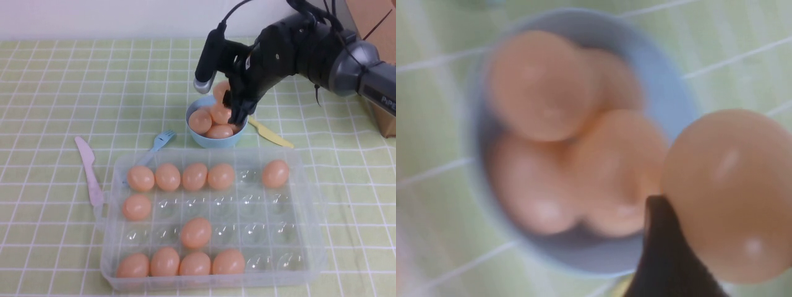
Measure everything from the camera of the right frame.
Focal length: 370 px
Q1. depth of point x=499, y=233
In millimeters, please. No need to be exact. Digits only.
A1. 195

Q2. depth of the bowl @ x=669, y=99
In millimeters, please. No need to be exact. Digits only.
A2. 205

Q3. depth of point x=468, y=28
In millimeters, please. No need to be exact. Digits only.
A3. 193

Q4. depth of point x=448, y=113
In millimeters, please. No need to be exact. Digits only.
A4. 187

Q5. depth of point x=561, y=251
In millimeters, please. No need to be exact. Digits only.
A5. 167

